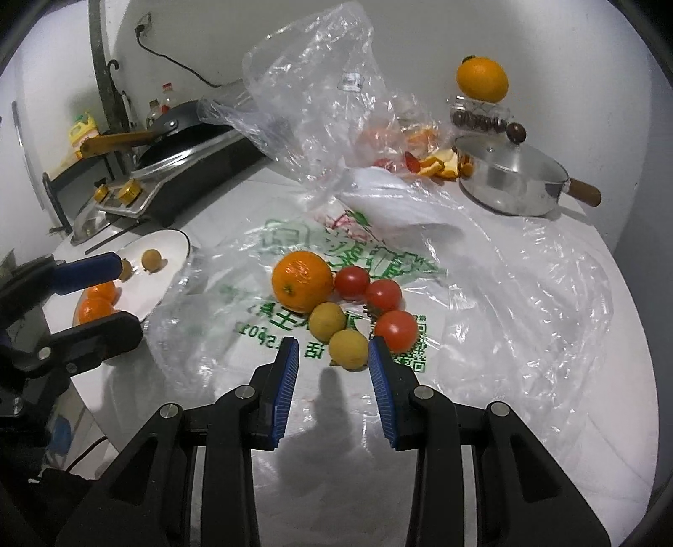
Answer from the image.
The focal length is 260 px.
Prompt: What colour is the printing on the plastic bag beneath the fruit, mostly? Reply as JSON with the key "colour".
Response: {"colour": "green"}

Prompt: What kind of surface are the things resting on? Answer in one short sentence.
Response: They are on a white table with a rounded edge.

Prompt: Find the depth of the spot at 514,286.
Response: Roughly 14.0 cm

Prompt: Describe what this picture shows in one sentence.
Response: A black gripper with blue-edged fingers reaches toward an orange, three tomatoes and two small yellowish-brown fruits on a clear plastic bag, with a pot, a pan and a plate around them on a white table.

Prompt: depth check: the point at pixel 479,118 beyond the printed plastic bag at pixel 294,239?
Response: Yes

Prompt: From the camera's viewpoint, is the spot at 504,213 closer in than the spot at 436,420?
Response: No

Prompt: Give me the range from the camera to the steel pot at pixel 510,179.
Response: Roughly 22.7 cm

